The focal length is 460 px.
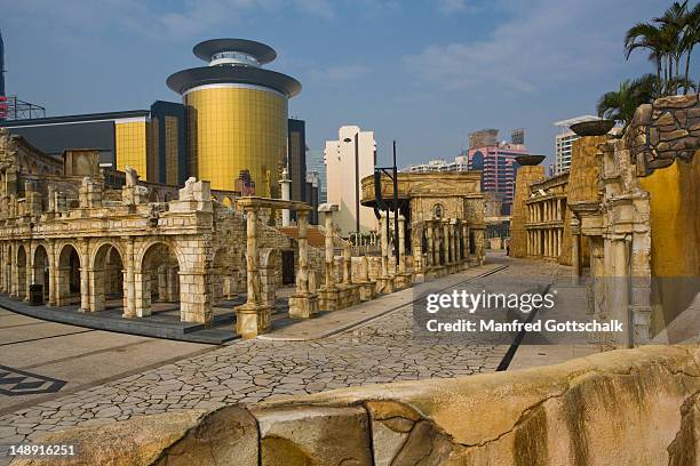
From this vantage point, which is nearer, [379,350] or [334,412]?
[334,412]

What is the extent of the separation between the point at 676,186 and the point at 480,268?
3212 cm

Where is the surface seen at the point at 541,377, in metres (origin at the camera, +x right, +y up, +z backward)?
(1.19, -0.90, -2.88)

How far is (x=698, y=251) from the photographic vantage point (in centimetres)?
732

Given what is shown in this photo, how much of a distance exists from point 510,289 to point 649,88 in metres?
15.4

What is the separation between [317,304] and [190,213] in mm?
6064

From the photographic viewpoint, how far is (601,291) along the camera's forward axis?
1029cm

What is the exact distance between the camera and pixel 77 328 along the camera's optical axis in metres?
18.0

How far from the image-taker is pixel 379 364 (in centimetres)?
1124

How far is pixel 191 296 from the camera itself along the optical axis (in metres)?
16.6

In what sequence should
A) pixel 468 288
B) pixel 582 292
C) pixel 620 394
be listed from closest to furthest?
pixel 620 394
pixel 582 292
pixel 468 288

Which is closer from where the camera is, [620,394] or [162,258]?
[620,394]

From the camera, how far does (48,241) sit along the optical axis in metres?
21.9

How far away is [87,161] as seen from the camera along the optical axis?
1655 inches

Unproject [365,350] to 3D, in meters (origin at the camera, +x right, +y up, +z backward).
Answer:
(0.43, -3.24, -12.79)

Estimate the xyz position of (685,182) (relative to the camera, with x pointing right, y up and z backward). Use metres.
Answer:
(5.43, 0.82, -7.48)

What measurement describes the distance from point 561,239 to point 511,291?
63.1 feet

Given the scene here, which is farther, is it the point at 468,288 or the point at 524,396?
the point at 468,288

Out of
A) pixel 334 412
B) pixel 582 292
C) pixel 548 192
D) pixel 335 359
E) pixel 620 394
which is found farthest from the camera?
pixel 548 192

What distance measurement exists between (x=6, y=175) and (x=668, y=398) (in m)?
35.6

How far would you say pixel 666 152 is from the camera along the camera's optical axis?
7.73 metres

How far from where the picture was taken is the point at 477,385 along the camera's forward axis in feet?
8.95

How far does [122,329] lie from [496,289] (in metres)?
17.5
